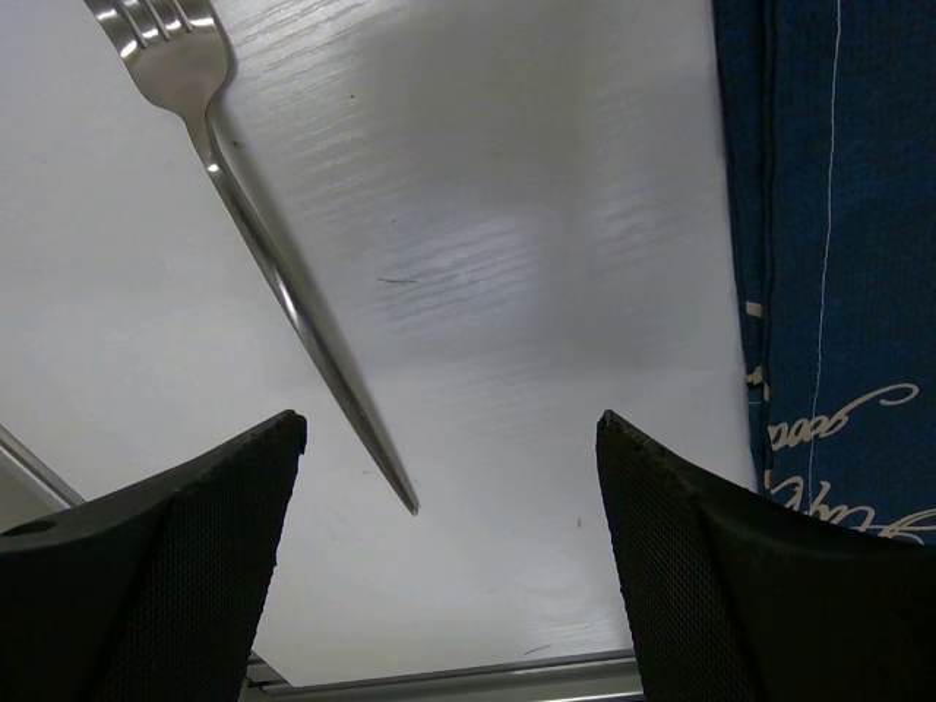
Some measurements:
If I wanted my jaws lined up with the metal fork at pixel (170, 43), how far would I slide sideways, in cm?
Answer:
left by 6.7
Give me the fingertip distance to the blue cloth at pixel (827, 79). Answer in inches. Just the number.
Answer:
4.9
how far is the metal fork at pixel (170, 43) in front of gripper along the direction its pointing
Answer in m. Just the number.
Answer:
0.064
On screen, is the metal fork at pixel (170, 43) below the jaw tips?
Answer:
no
